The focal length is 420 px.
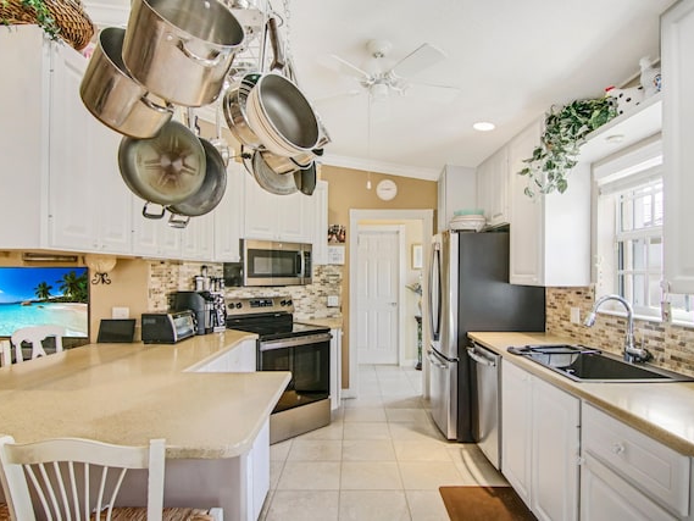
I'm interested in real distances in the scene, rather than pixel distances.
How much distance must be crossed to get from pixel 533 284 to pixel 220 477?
2228mm

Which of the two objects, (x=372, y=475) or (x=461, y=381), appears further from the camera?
(x=461, y=381)

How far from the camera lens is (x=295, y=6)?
6.06 feet

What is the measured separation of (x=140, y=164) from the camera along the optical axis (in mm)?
1710

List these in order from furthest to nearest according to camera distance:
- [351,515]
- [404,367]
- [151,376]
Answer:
[404,367] > [351,515] > [151,376]

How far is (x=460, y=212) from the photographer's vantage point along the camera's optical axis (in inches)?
148

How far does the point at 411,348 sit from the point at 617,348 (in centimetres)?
382

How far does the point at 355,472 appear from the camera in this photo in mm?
2789

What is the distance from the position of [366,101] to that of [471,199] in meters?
1.76

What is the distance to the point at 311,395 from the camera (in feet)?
11.7

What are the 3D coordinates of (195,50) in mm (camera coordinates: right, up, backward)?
(-338, 470, -959)

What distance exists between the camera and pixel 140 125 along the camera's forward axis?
126cm

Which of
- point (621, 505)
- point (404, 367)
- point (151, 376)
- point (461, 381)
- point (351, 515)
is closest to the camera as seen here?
point (621, 505)

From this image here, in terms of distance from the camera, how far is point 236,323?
11.7 ft

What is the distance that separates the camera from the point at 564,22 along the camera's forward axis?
177cm

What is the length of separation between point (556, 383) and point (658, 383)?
380mm

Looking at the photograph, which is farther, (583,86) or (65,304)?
(65,304)

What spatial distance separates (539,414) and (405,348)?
3.97 m

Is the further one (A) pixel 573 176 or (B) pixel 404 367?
(B) pixel 404 367

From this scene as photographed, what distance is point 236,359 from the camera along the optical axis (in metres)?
2.76

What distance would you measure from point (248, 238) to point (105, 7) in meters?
1.80

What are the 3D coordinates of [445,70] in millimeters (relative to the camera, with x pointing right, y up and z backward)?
(538, 1035, -2297)

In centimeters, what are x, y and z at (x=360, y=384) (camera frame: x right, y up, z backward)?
(16, -146, -497)
